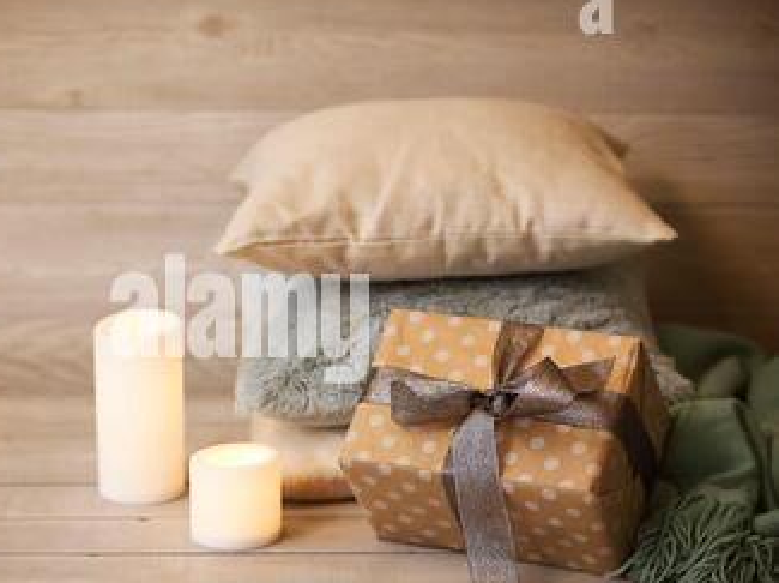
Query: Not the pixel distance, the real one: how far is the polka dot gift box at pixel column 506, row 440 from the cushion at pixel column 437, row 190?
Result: 26 centimeters.
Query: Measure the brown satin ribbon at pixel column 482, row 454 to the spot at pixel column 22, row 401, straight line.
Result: 64 centimeters.
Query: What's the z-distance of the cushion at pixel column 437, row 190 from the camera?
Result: 194 centimeters.
